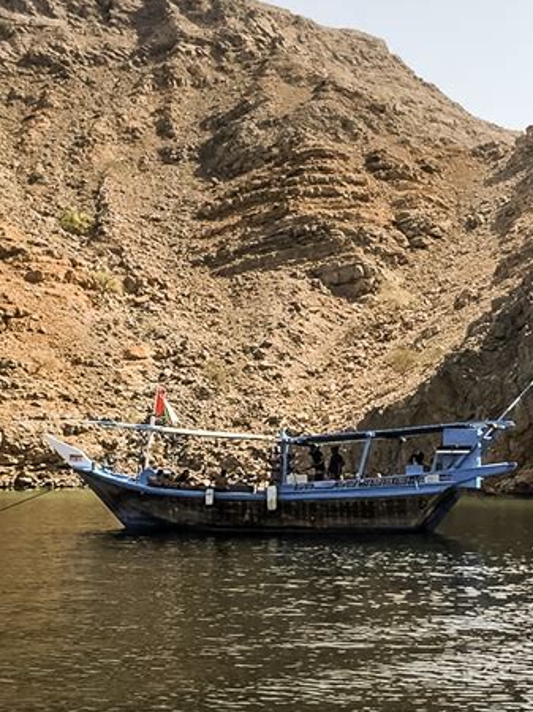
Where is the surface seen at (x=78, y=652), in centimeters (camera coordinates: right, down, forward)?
(-351, 553, 2254)

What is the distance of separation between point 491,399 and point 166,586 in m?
37.1

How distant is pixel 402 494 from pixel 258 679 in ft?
84.3

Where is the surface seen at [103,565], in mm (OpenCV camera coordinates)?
(-4827, 6210, 35890)

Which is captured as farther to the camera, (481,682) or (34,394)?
(34,394)

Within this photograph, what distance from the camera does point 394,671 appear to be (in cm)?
2076

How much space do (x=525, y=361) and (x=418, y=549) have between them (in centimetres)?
2773

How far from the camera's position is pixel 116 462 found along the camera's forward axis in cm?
7233

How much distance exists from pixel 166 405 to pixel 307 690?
98.4 ft

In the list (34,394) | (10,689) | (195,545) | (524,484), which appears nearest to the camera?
(10,689)

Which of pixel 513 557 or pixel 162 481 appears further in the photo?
pixel 162 481

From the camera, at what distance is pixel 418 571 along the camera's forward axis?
34.0m

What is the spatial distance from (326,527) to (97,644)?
23.9 meters

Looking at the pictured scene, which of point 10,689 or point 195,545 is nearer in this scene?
point 10,689

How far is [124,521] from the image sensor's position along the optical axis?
4861 centimetres

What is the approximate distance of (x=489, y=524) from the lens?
47.3 m

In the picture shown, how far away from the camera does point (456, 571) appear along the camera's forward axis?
3374 centimetres

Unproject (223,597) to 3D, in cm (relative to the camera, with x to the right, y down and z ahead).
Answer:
(-104, 588, 2948)

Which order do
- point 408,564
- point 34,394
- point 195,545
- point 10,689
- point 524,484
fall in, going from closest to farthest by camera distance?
point 10,689
point 408,564
point 195,545
point 524,484
point 34,394

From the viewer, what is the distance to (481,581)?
104 ft

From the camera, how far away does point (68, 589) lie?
100 ft

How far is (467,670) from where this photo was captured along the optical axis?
823 inches

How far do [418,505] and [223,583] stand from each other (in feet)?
48.6
